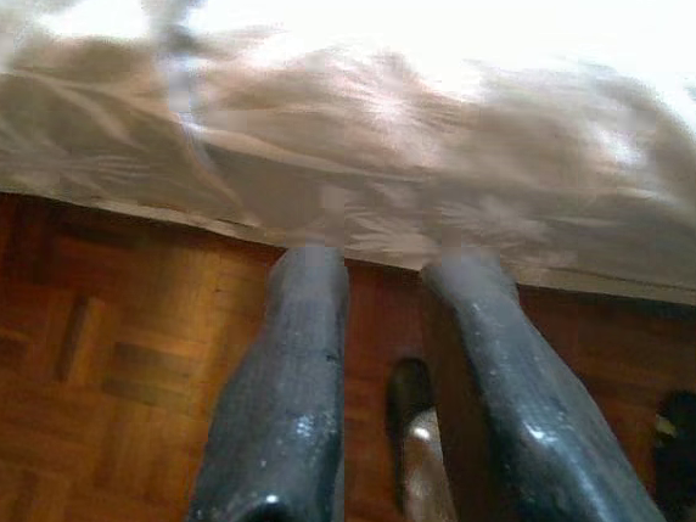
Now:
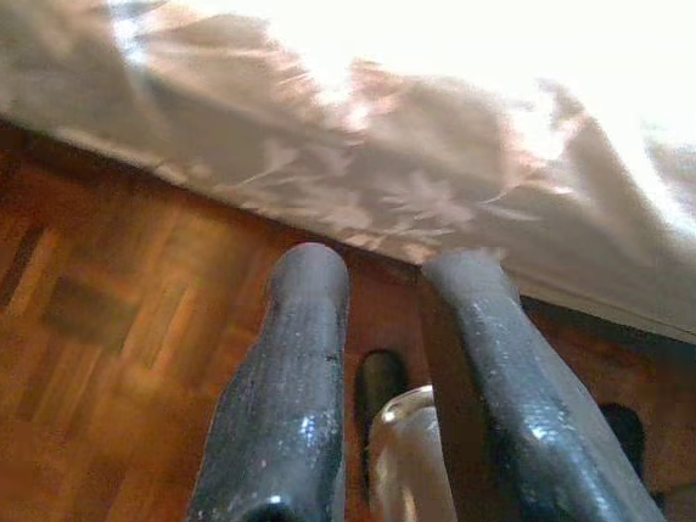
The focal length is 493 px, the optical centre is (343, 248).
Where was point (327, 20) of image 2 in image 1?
[381, 61]
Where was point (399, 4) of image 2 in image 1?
[451, 34]
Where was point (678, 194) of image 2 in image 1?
out of view
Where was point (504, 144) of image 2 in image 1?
[582, 157]
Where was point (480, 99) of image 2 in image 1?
[549, 115]
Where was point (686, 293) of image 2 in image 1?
out of view
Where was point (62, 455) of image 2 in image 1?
[143, 519]
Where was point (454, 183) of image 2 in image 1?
[529, 201]
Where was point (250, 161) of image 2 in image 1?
[308, 207]
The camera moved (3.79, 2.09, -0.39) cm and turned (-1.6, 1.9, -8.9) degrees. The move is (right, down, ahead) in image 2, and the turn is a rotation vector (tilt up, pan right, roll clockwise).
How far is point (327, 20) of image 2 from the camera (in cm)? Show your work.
Match in image 1: (381, 61)
Lens distortion: small
Corrected for the turn = (381, 61) rotated by (1.6, -1.9, 8.9) degrees = (395, 53)
Shift in x = 395 - 327 = 68 px
Pixels from centre = 395 - 343 = 52 px
Depth = (focal length * move right - pixels from centre * move ahead) / shift = (493 * 3.79 - 52 * (-0.39)) / 68 = (1868.47 - (-20.28)) / 68 = 1888.75 / 68 = 27.8 cm
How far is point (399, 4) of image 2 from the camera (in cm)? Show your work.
Match in image 1: (451, 34)
Lens distortion: small
Corrected for the turn = (451, 34) rotated by (1.6, -1.9, 8.9) degrees = (468, 37)
Shift in x = 468 - 399 = 69 px
Pixels from centre = 468 - 343 = 125 px
Depth = (focal length * move right - pixels from centre * move ahead) / shift = (493 * 3.79 - 125 * (-0.39)) / 69 = (1868.47 - (-48.75)) / 69 = 1917.22 / 69 = 27.8 cm
